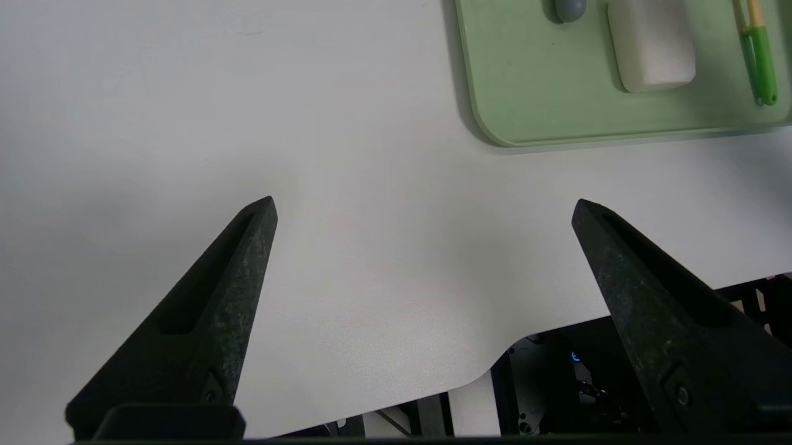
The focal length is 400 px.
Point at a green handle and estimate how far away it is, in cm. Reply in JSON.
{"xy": [765, 70], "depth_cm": 38.2}
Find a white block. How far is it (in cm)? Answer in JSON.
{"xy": [650, 26], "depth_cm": 32.2}
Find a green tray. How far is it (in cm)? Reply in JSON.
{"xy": [551, 97], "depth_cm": 32.1}
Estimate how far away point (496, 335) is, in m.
0.293
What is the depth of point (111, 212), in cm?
23.2
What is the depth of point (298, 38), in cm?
27.2
